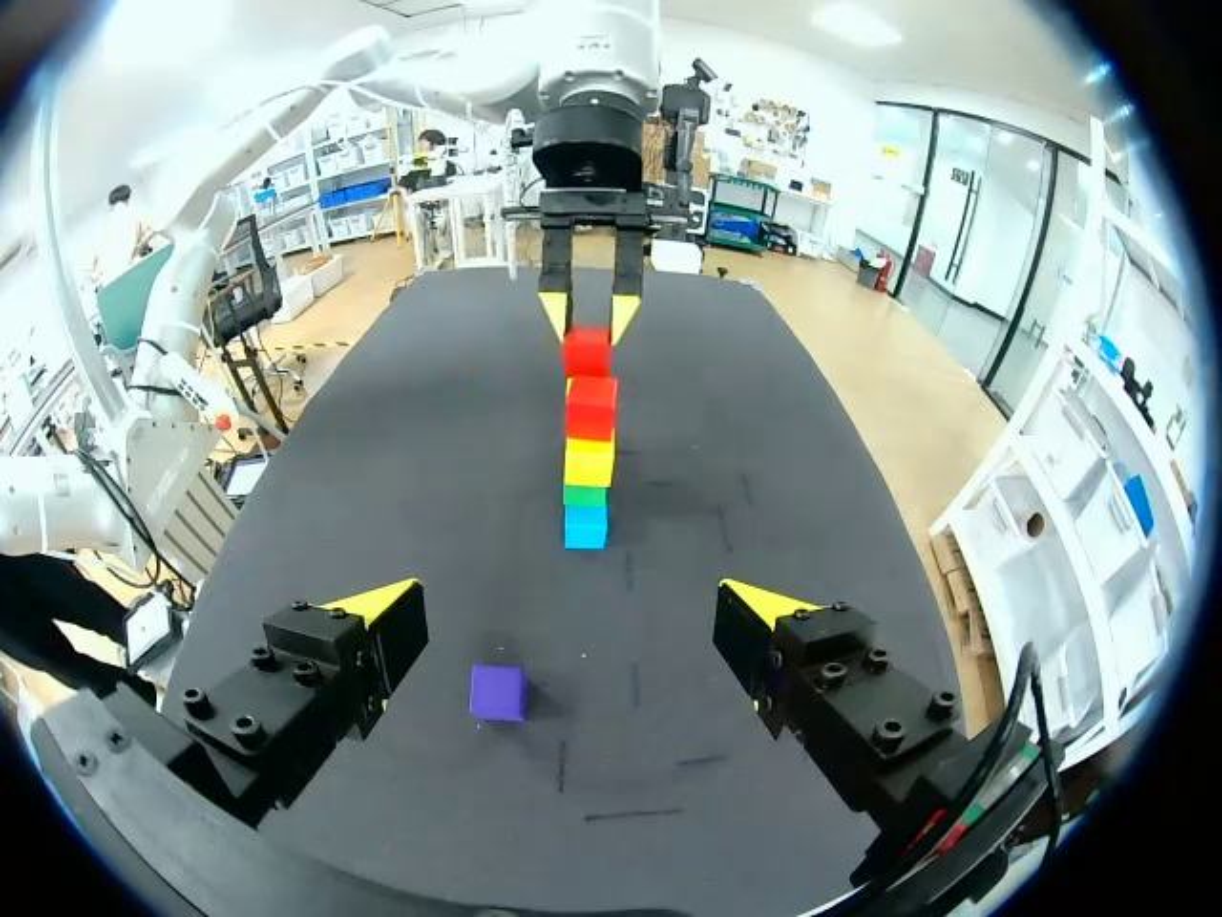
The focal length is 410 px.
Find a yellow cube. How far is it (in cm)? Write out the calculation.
Position in the image: (587, 457)
Edges: (566, 461), (614, 464)
Size in the image = sqrt((614 - 566)^2 + (464 - 461)^2) = 48 px
Real size ≈ 3.1 cm
Depth = focal length * real size / size in the image = 410 * 3.1 / 48 = 26.5 cm
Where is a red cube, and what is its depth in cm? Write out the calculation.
Position in the image: (592, 400)
Edges: (589, 438), (593, 377)
Size in the image = sqrt((593 - 589)^2 + (438 - 377)^2) = 61 px
Real size ≈ 3.8 cm
Depth = focal length * real size / size in the image = 410 * 3.8 / 61 = 25.5 cm
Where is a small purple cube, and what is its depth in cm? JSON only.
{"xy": [499, 686], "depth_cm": 19.7}
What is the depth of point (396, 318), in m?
0.579
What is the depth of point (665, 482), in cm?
35.2
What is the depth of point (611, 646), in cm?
24.7
